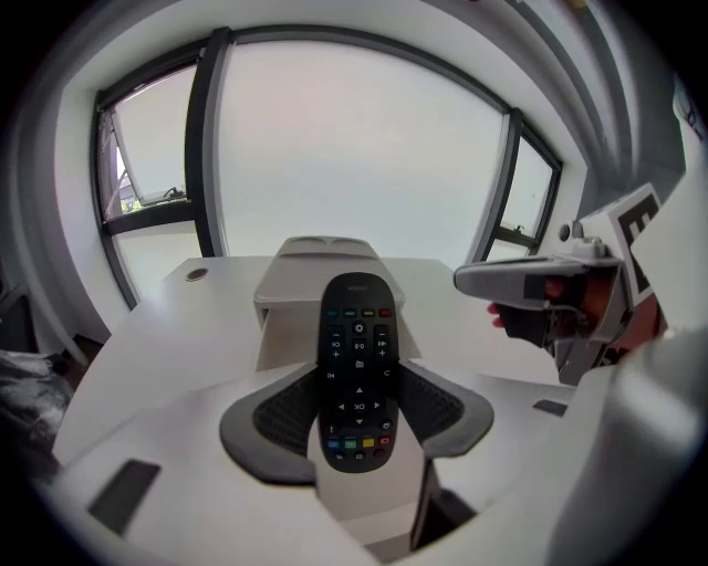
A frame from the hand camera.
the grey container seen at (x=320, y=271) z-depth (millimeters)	258
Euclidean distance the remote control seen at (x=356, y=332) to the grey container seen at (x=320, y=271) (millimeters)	179
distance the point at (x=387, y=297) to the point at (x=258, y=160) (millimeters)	847
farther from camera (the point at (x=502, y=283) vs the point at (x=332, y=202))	point at (x=332, y=202)
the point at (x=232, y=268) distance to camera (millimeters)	387
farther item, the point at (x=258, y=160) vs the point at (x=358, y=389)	point at (x=258, y=160)
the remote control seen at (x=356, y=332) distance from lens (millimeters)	94
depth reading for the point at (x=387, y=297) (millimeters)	101
